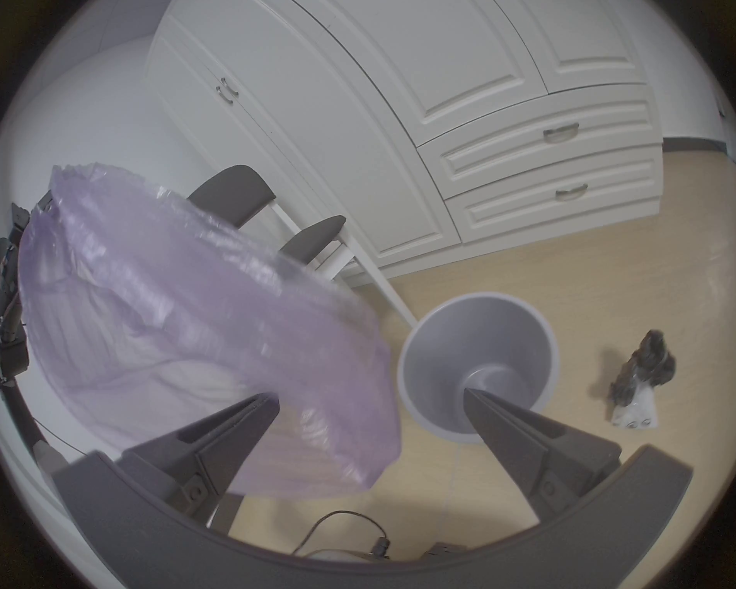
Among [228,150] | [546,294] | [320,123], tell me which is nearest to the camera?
[546,294]

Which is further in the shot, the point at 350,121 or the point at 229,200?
the point at 229,200

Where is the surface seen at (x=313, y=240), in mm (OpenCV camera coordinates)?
(-109, -107, 384)

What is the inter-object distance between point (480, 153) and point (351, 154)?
385 millimetres

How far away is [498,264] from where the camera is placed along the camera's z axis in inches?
24.20

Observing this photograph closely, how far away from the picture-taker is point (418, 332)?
1.114ft

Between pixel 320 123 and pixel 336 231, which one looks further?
pixel 320 123

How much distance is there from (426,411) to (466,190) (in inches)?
23.34

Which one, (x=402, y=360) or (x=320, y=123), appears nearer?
(x=402, y=360)

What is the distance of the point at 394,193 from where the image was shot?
2.038ft

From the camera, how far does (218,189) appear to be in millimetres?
527

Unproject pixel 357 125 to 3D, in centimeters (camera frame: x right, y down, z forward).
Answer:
(-3.1, -49.6, 48.1)

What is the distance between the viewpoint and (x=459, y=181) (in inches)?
20.37

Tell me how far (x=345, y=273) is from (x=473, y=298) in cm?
77.9

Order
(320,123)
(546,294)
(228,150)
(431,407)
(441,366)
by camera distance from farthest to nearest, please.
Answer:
(228,150) > (320,123) > (546,294) > (441,366) > (431,407)

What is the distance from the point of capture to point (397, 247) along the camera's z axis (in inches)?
31.36

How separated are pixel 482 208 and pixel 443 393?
1.809 feet

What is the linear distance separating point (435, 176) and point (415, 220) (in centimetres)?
17.6

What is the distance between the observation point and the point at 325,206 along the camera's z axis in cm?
74.6

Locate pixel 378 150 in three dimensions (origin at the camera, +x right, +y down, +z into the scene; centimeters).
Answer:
(3.2, -43.4, 52.5)

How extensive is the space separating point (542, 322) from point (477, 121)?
511 millimetres

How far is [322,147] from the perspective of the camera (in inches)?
22.08

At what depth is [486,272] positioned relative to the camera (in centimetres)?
62.6
